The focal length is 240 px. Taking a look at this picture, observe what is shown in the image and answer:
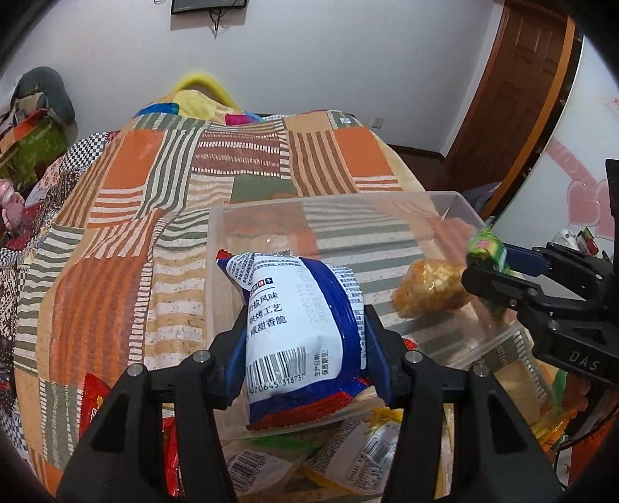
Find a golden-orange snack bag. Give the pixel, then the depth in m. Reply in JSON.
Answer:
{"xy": [430, 288], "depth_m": 0.175}

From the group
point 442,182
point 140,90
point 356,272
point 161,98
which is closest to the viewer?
point 356,272

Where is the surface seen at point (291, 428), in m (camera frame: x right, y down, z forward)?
(-0.008, 0.077, 0.081)

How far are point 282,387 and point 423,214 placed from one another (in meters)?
0.222

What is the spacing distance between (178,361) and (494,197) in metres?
1.392

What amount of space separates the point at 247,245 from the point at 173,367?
17.9 cm

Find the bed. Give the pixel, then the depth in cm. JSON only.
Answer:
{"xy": [128, 240], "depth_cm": 26.8}

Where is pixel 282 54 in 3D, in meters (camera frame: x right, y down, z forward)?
(-0.154, -1.110, 1.005)

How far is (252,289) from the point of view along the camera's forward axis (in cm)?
10.2

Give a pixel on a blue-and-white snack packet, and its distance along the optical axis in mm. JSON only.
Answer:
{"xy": [298, 329], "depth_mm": 85}

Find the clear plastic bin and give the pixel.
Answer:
(457, 201)

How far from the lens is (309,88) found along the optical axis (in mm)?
1232

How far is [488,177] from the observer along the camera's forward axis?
145.5 centimetres

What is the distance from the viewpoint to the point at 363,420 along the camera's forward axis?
0.124 m

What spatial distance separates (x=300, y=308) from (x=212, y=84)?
1.427m

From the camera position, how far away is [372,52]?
1083 mm

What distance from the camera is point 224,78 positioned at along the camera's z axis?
1021mm

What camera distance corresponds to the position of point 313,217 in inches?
7.78

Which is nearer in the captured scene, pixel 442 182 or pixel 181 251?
pixel 181 251

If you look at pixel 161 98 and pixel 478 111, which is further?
pixel 478 111

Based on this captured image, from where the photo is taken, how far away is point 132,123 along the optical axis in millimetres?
428
